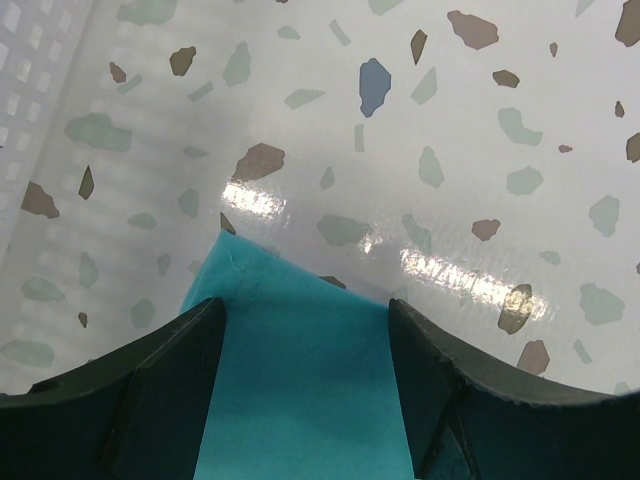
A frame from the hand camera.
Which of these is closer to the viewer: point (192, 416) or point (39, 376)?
Point (192, 416)
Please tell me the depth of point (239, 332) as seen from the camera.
15.1 centimetres
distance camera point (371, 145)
15.0 centimetres
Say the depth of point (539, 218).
15.1 centimetres
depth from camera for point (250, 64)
14.9 centimetres
